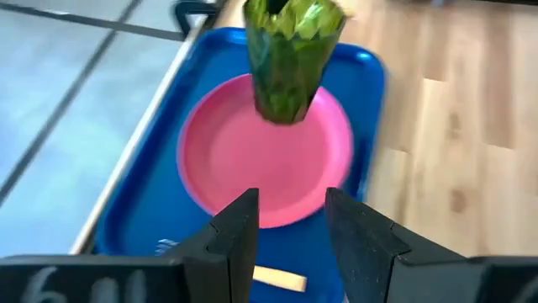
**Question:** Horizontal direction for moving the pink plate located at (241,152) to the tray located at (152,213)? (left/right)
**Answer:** left

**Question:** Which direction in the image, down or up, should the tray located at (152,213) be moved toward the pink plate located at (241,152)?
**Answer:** up

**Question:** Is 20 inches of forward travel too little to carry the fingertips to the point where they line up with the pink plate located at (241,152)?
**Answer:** No.

